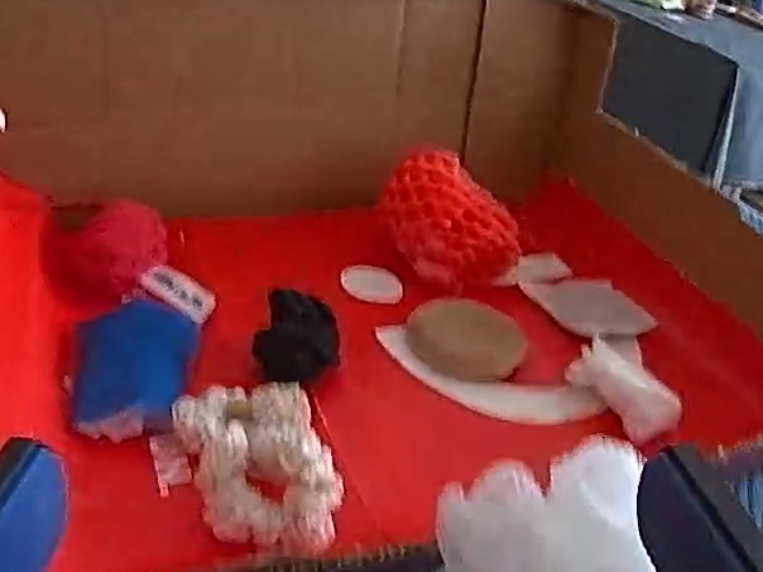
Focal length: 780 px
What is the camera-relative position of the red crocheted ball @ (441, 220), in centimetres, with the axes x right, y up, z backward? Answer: (4.7, 0.8, -38.5)
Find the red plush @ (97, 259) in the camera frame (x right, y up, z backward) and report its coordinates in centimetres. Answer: (-11.4, -1.1, -34.6)
